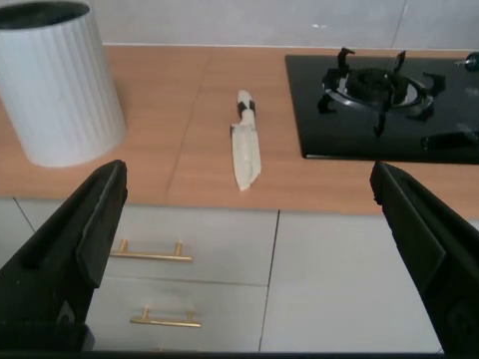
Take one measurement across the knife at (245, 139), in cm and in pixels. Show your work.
True size ≈ 4.0 cm
Endpoints: (232, 141), (258, 138)
Size in the image = √((258 − 232)² + (141 − 138)²) = 26 px
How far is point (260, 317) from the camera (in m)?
0.68
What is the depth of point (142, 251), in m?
0.53
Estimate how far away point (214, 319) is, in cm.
69.6
